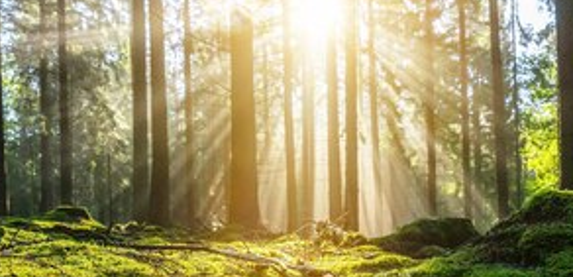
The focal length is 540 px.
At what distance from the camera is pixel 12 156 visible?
38633 millimetres

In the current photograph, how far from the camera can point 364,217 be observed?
121 ft

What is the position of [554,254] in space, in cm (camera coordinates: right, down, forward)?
(240, 103, 479)

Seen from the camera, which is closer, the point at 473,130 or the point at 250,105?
the point at 250,105

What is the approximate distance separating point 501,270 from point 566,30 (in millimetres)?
5202

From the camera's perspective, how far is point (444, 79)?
24.1m

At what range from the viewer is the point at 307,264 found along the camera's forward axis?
576 centimetres

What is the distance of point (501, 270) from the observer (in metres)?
4.64

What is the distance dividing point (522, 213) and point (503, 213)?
974 centimetres

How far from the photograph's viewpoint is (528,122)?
24.5 m

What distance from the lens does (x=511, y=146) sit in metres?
29.1

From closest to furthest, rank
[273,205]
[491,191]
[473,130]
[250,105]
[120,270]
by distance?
1. [120,270]
2. [250,105]
3. [473,130]
4. [491,191]
5. [273,205]

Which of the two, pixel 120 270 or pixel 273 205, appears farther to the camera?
pixel 273 205

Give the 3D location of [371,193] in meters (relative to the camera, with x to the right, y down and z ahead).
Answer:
(6.87, 4.36, 43.04)

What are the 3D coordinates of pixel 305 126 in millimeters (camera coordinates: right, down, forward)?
(885, -539, 24401)

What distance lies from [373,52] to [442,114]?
667 centimetres

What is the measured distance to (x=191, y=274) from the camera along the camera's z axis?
14.0 ft

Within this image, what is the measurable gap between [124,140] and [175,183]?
4279mm

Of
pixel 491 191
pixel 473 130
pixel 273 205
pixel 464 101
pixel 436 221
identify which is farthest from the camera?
pixel 273 205

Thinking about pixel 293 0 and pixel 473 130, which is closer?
pixel 293 0

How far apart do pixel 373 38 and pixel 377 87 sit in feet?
9.37

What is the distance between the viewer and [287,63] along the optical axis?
65.8ft

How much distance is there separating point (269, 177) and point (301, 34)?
2961 centimetres
